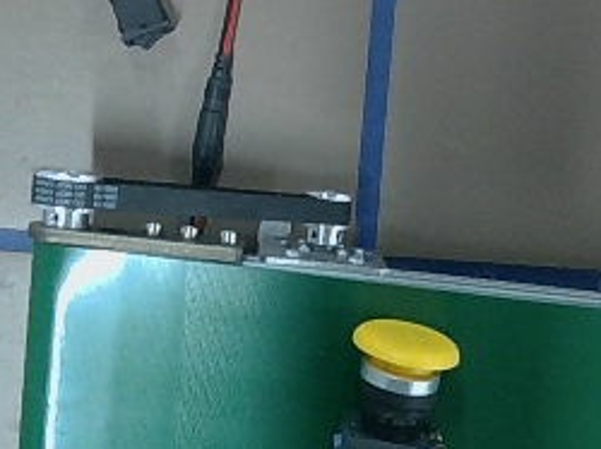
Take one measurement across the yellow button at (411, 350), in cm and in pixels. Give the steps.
True size: about 3.9 cm
Edges: (353, 336), (458, 362)
Size in pixels = sqrt((458 - 353)^2 + (362 - 336)^2) = 108 px
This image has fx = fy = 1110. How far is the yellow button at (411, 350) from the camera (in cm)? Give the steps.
Depth = focal length * true size / size in pixels = 1110 * 3.9 / 108 = 40.1 cm
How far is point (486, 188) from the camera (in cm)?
48.3
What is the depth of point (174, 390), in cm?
42.3
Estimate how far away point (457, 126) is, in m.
0.478
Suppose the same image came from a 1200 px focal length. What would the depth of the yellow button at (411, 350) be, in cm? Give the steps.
Depth = focal length * true size / size in pixels = 1200 * 3.9 / 108 = 43.3 cm
